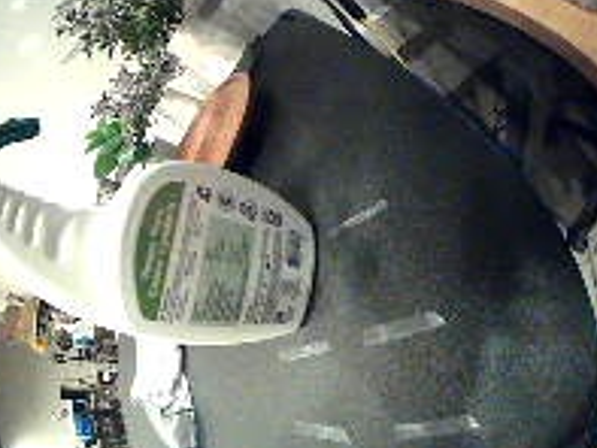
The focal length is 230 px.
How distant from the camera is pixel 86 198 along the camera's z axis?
75.6cm

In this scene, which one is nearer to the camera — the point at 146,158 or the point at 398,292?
the point at 398,292

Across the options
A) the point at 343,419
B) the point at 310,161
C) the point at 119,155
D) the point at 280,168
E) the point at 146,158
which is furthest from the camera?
the point at 146,158

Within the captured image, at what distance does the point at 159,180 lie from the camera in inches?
3.80

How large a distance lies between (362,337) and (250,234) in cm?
9.6

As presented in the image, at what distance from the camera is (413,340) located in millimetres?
114

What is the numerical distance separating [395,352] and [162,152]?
53.2 cm

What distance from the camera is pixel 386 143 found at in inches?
6.31

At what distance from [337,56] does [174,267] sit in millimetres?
272

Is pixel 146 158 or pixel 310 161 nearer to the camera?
pixel 310 161

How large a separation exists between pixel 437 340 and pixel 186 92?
2.239 feet

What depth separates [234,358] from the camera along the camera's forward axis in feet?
0.68

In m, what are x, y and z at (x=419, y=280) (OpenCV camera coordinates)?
(0.071, 0.032, 0.123)

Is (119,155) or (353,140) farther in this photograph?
(119,155)

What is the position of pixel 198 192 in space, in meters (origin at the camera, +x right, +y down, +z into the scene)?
(-0.053, -0.017, 0.112)

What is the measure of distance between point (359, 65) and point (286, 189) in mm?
149

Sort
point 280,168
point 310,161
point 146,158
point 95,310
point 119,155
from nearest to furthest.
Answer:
point 95,310, point 310,161, point 280,168, point 119,155, point 146,158

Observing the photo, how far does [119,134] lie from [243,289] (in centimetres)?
45.6

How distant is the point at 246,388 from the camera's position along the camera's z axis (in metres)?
0.18

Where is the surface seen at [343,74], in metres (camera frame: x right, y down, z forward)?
(0.050, -0.156, 0.210)

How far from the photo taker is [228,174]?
0.14 metres

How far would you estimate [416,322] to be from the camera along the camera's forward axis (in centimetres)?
11.7

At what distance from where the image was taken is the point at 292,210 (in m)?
0.17
